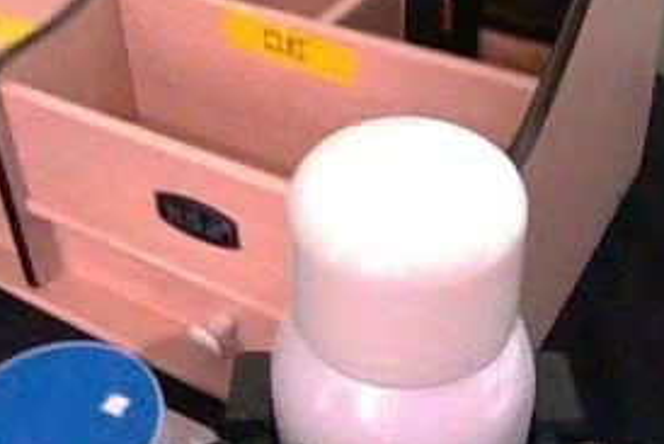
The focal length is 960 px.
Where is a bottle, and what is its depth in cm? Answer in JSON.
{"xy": [401, 367], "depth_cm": 12.7}
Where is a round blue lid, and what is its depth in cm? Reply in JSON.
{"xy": [52, 428], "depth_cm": 23.4}
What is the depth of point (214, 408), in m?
0.312
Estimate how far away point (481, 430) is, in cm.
13.4
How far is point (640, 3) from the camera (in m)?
0.322
